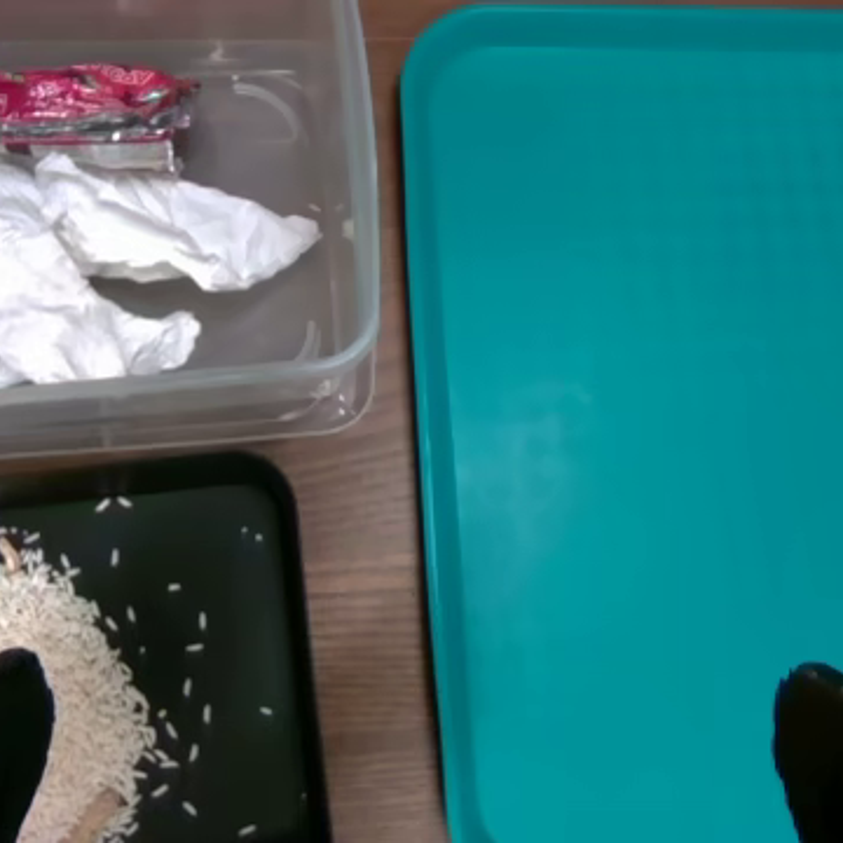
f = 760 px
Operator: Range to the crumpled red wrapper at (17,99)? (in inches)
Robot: 11.9 inches
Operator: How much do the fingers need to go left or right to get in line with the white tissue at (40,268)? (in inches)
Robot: 5.6 inches left
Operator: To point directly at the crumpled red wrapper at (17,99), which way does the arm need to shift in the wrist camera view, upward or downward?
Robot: up
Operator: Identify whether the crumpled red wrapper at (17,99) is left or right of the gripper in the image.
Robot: left
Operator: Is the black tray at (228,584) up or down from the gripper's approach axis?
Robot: down
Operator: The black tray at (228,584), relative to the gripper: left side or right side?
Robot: left
